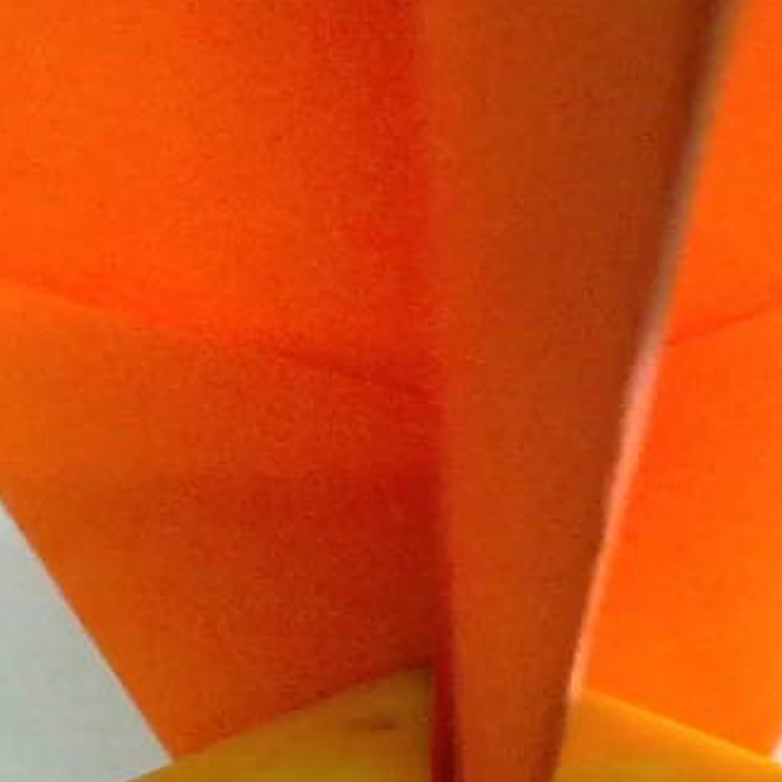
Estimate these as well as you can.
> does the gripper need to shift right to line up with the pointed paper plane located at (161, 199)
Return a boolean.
False
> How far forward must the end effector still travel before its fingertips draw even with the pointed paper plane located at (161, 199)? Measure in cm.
1.0 centimetres.
